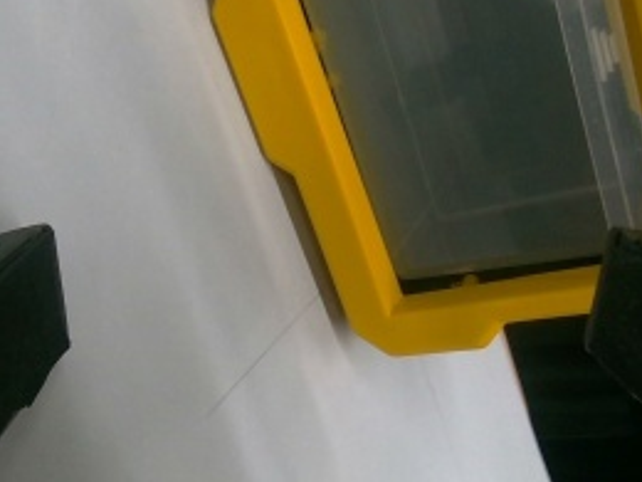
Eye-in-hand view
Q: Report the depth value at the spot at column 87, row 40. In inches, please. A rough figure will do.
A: 5 inches.
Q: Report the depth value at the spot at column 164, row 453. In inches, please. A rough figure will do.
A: 5 inches.
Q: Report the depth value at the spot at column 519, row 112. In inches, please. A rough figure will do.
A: 6 inches.
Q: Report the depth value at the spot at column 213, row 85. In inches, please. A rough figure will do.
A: 6 inches.
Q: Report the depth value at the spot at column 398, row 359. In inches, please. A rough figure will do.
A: 9 inches.
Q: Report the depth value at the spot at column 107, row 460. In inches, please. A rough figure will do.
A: 4 inches.
